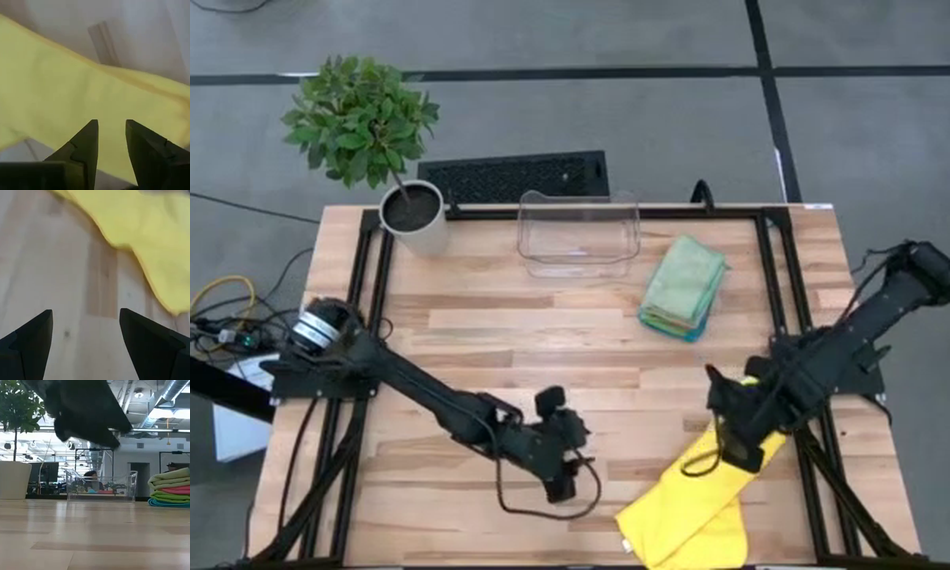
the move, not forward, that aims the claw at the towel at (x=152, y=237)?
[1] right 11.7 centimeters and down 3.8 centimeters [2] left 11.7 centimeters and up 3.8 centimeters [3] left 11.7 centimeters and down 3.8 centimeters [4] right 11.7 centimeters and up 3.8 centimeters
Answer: 4
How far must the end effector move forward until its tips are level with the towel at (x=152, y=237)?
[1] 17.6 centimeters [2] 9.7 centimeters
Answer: 1
